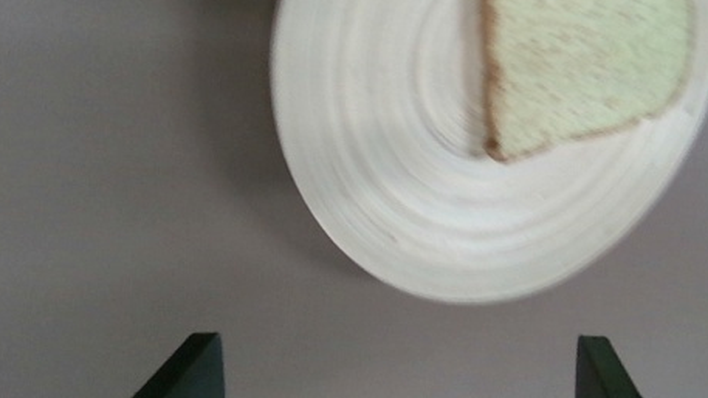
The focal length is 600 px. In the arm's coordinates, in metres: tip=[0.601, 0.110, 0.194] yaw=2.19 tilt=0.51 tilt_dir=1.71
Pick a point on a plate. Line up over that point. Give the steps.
Plate: at (388, 92)
Spot straight below the gripper: (257, 156)
Error right in the picture ≈ 0.073 m
Error up in the picture ≈ 0.032 m
Picture right, in the arm's axes = (cos(yaw), sin(yaw)) = (cos(2.19), sin(2.19)) = (-0.580, 0.814)
Picture up, in the arm's axes = (-sin(yaw), cos(yaw)) = (-0.814, -0.580)
Move = error right × picture right + error up × picture up = 0.073 × (-0.580, 0.814) + 0.032 × (-0.814, -0.580) = (-0.068, 0.041) m
Target = tip + move = (0.601, 0.110) + (-0.068, 0.041) = (0.533, 0.151) m
Distance to move = √((-0.068)² + 0.041²) = 0.079 m
Lined up to begin with (within 0.02 m)? 0.079 ≥ 0.02, so no
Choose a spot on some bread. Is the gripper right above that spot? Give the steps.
Bread: at (589, 56)
Spot straight below the gripper: (257, 156)
Error right in the picture ≈ 0.204 m
Error up in the picture ≈ 0.043 m
Picture right, in the arm's axes = (cos(yaw), sin(yaw)) = (cos(2.19), sin(2.19)) = (-0.580, 0.814)
Picture up, in the arm's axes = (-sin(yaw), cos(yaw)) = (-0.814, -0.580)
Move = error right × picture right + error up × picture up = 0.204 × (-0.580, 0.814) + 0.043 × (-0.814, -0.580) = (-0.153, 0.141) m
Target = tip + move = (0.601, 0.110) + (-0.153, 0.141) = (0.448, 0.251) m
Distance to move = √((-0.153)² + 0.141²) = 0.208 m
Lined up (within 0.02 m)? 0.208 ≥ 0.02, so no
